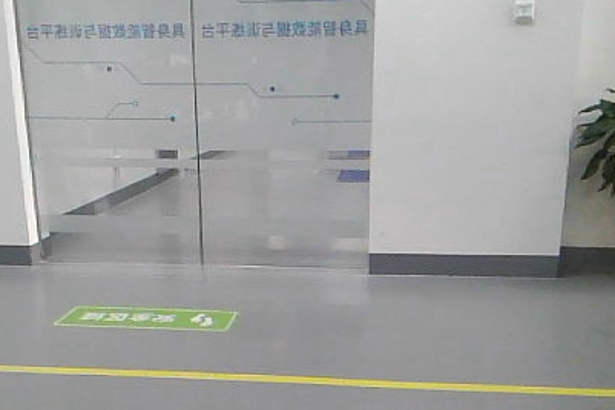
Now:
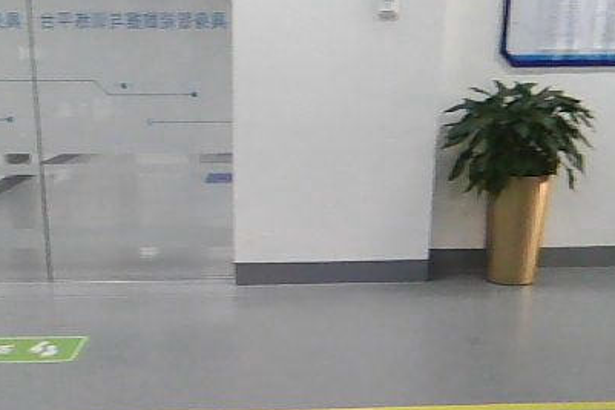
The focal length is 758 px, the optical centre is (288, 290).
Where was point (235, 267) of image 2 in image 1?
[369, 257]
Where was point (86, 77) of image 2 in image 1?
[240, 81]
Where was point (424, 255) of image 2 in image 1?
[555, 252]
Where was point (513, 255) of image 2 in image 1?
out of view
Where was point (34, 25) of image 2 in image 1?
[196, 34]
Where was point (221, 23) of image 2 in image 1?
[363, 31]
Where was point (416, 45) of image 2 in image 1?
[553, 47]
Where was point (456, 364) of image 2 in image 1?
[579, 353]
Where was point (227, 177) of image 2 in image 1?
[365, 173]
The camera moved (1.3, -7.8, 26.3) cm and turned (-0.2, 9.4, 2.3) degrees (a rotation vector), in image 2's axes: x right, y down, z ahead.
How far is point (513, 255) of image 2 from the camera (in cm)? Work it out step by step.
In image 1: out of view, so can't triangulate
Estimated depth ≈ 365.8 cm
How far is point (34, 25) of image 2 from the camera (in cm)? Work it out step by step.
In image 1: (196, 34)
Lens distortion: small
With the camera's turn undone = (196, 34) rotated by (0.2, -9.4, -2.3) degrees = (55, 28)
Disparity in x = 55 - 34 = 21 px
Pixels from centre = 55 - 288 = -233 px
Depth = (focal length · move right - pixels from centre · move ahead) / disparity = (758 · 1.3 - (-233) · 26.3) / 21 = (985.4 - (-6127.9)) / 21 = 7113.3 / 21 = 338.7 cm
